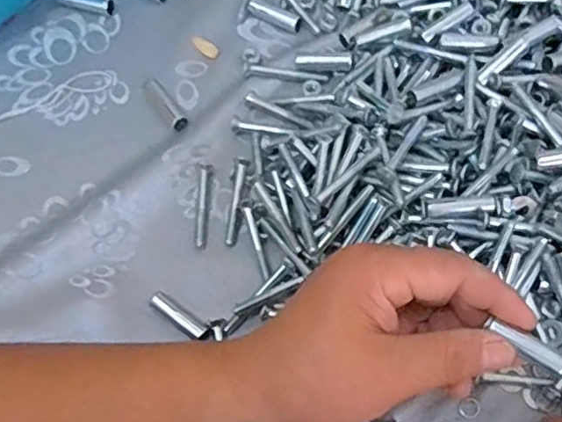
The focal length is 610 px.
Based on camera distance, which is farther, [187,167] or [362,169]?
[187,167]

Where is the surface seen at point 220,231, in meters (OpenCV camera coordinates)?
(-0.035, 0.015, 0.392)

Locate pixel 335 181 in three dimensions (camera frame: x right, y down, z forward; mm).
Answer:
(34, -15, 366)

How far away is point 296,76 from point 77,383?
248 mm

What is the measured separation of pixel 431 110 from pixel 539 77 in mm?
76

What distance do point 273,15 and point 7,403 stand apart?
311 mm

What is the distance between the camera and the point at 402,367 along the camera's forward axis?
0.249 meters

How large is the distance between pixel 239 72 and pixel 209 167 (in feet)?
0.247

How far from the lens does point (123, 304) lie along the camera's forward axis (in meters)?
0.376

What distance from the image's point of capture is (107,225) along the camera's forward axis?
1.299 ft

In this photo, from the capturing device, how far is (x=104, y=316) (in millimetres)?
372

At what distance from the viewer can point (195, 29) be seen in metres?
0.469

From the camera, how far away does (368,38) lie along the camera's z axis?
0.439 meters

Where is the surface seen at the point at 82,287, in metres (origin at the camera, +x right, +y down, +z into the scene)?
(-0.115, 0.048, 0.379)

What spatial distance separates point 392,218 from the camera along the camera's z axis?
362 mm

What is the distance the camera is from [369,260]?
259 mm

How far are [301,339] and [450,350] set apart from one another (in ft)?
0.214

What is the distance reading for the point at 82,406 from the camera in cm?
28.1

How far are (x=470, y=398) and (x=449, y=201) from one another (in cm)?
11.4
